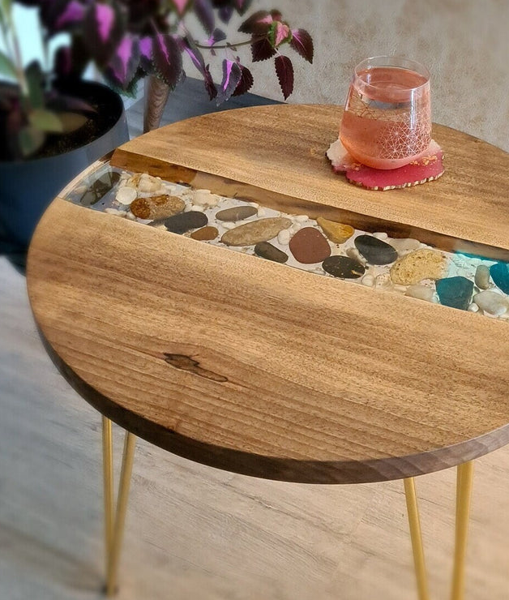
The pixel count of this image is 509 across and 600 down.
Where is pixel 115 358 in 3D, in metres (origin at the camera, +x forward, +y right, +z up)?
(0.47, -0.08, -0.03)

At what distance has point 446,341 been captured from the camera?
0.49 meters

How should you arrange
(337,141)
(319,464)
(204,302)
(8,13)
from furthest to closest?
1. (337,141)
2. (204,302)
3. (319,464)
4. (8,13)

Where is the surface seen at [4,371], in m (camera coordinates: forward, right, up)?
(0.75, -0.22, -0.06)

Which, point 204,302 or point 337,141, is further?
point 337,141

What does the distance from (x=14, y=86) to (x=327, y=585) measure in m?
0.53

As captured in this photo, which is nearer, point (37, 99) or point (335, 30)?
point (37, 99)

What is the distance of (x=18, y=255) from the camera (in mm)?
493

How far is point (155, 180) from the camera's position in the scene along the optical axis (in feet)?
1.92

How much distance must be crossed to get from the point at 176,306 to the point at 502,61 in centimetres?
29

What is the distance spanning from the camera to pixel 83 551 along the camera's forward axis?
2.87 feet

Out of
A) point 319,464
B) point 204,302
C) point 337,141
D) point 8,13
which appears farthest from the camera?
point 337,141

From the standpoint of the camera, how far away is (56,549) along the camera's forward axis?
0.88 m

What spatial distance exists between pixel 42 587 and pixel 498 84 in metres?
0.66

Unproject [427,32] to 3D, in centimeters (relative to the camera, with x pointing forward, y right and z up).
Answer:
(58, 12, 19)

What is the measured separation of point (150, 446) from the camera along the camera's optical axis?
542 mm

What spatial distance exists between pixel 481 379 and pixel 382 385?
0.19 feet

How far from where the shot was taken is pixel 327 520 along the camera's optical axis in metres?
0.56

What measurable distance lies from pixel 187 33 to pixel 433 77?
0.22 m

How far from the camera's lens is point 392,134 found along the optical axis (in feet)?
1.83

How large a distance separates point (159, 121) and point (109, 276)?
13 cm

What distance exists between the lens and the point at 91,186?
0.54 meters

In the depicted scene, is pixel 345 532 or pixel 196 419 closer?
pixel 196 419
